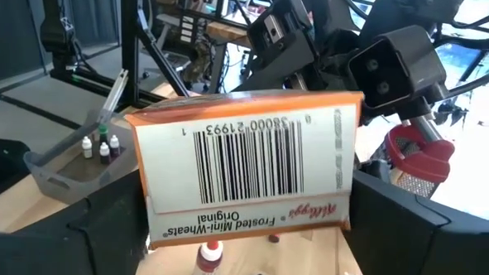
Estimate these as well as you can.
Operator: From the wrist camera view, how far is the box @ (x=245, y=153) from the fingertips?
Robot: About 33 mm.
